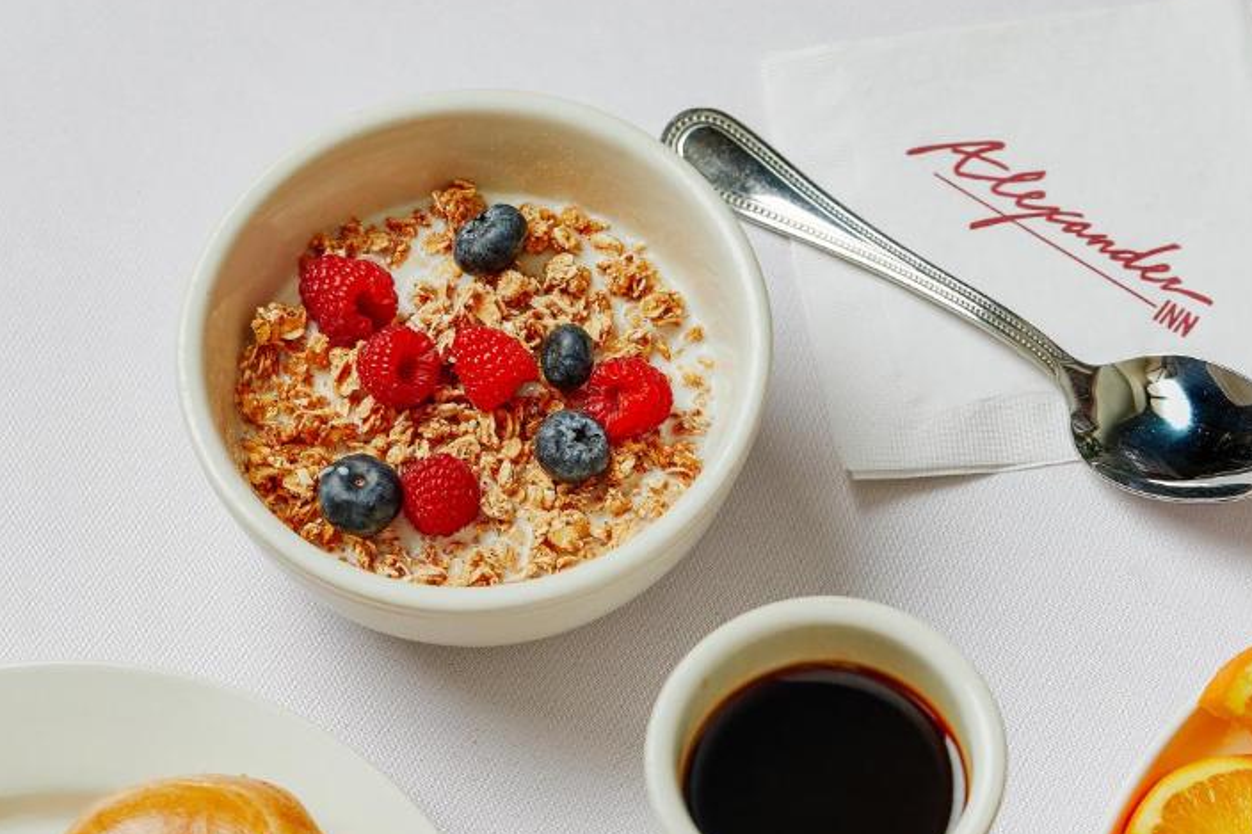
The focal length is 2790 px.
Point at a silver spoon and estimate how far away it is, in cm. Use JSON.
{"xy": [1112, 404], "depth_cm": 69.7}
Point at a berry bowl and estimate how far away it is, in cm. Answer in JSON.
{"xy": [500, 169], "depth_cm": 69.0}
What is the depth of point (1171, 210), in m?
0.721
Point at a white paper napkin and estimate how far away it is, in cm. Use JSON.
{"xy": [1083, 240], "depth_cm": 71.9}
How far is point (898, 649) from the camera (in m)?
0.593
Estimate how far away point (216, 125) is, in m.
0.731
